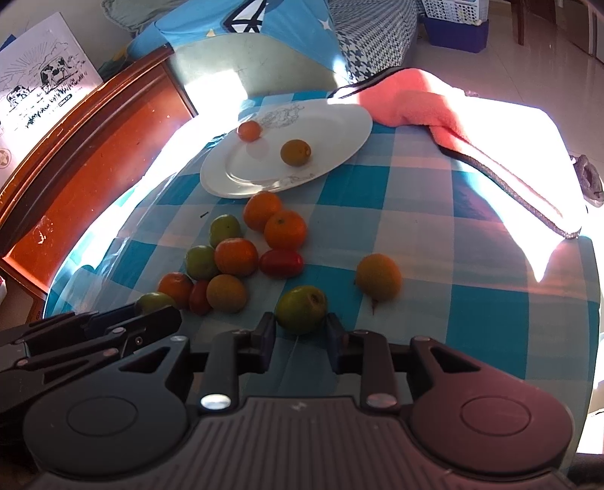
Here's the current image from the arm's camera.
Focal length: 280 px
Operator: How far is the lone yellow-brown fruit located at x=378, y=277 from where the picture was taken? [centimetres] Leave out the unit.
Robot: 16.0
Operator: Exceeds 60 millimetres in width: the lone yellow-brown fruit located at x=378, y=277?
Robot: no
